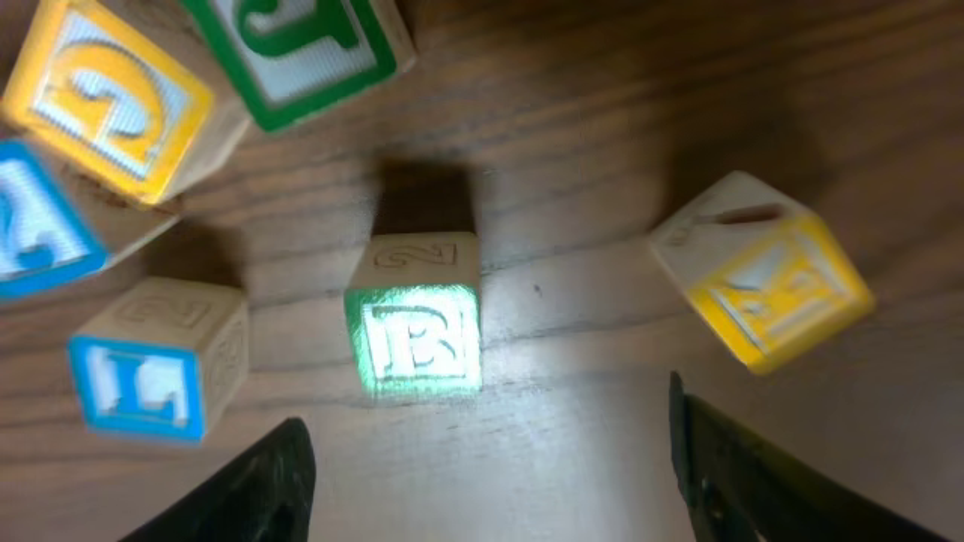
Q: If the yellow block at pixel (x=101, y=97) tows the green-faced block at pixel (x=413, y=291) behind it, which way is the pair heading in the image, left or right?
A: Left.
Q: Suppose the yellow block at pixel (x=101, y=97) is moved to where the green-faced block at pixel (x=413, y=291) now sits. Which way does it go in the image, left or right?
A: Right.
